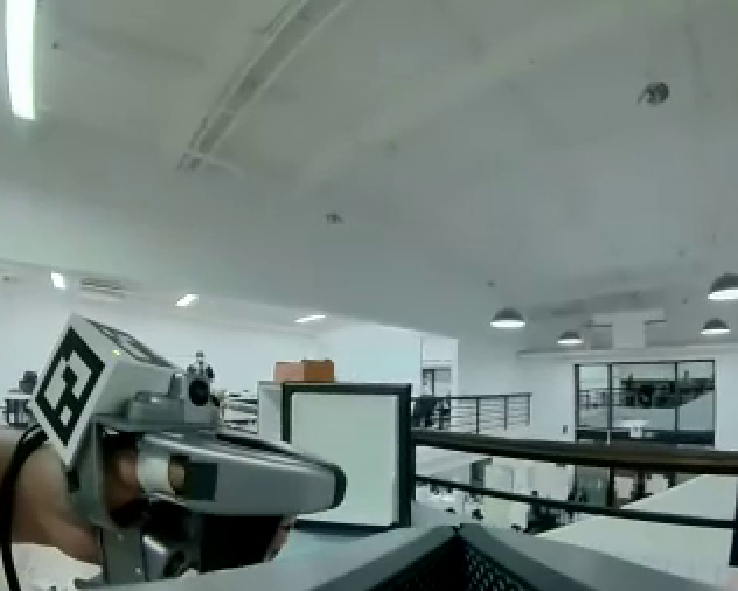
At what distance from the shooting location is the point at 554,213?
12.743 feet

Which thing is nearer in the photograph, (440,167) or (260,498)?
(260,498)

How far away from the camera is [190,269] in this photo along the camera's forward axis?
394.6cm

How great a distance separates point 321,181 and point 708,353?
7424 millimetres

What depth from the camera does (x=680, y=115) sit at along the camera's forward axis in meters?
2.161

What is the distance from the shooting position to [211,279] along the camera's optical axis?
4.086 meters

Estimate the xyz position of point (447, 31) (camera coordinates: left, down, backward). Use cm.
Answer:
(-43.7, -187.2, -221.0)

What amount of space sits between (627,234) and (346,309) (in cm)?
398.3

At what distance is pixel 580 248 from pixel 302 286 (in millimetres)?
3841

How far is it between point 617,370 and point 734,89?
20.414ft

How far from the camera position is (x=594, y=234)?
4.061 meters

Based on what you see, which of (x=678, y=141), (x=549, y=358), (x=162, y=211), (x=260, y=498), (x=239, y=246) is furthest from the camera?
(x=549, y=358)

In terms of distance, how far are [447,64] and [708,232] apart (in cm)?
395.8

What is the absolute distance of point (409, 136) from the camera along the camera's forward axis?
325.5cm

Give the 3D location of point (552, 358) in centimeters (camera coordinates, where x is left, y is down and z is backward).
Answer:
(-413.6, 137.6, -716.5)

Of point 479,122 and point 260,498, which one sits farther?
point 479,122

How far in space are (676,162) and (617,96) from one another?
3.678 ft

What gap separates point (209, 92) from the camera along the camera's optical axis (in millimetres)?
2681

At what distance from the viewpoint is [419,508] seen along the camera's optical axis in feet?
3.852

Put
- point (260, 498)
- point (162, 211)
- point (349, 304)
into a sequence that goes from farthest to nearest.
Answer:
point (349, 304) → point (162, 211) → point (260, 498)

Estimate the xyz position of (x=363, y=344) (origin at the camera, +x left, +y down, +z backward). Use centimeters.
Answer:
(14.0, 101.3, -743.0)

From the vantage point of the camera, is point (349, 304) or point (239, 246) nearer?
point (239, 246)

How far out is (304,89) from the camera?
2872 millimetres
